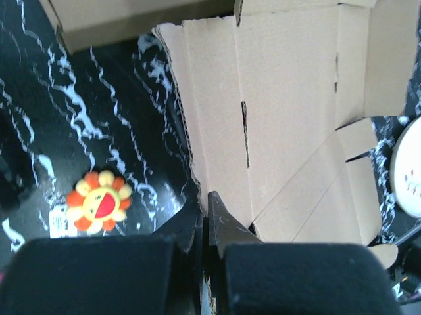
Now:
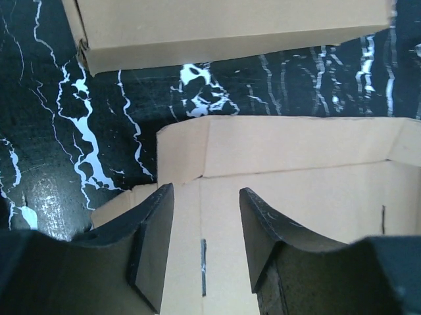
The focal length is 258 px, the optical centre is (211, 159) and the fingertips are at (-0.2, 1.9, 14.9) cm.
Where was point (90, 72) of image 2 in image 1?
[69, 51]
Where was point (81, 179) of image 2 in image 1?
[77, 132]
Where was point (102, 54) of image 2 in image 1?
[74, 35]
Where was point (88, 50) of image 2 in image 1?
[63, 32]
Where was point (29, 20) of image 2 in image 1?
[17, 17]
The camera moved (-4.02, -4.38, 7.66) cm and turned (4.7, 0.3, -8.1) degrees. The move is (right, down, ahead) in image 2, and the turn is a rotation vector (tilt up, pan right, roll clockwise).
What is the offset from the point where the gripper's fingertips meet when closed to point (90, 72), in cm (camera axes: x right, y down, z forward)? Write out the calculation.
In image 1: (69, 51)
Lens distortion: small, but the point shifts too little to triangulate reliably
Depth by eye ~ 19.0 cm
Right of the camera = (x - centre x) * depth / focal length = (90 - 211) * 19.0 / 258 = -8.9 cm
Down from the camera = (y - centre y) * depth / focal length = (72 - 159) * 19.0 / 258 = -6.4 cm
From the fingertips = (right, down, depth) - fingertips = (-8.9, -6.4, 19.0) - (-0.2, 1.9, 14.9) = (-8.7, -8.3, 4.1) cm
Between the fingers? no
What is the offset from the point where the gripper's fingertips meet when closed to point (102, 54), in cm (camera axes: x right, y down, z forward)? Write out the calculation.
In image 1: (74, 35)
Lens distortion: small, but the point shifts too little to triangulate reliably
Depth by eye ~ 15.5 cm
Right of the camera = (x - centre x) * depth / focal length = (102 - 211) * 15.5 / 258 = -6.5 cm
Down from the camera = (y - centre y) * depth / focal length = (54 - 159) * 15.5 / 258 = -6.3 cm
From the fingertips = (right, down, depth) - fingertips = (-6.5, -6.3, 15.5) - (-0.2, 1.9, 14.9) = (-6.3, -8.2, 0.6) cm
Between the fingers? no
